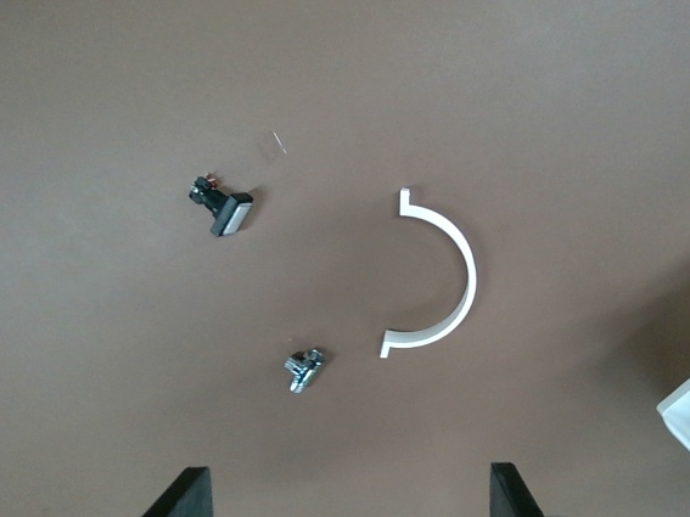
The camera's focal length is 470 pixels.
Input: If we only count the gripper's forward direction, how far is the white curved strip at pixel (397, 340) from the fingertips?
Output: 15.1 in.
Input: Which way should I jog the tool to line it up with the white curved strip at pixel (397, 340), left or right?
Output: Right.
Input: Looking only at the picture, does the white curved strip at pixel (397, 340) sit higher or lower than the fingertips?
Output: Higher.
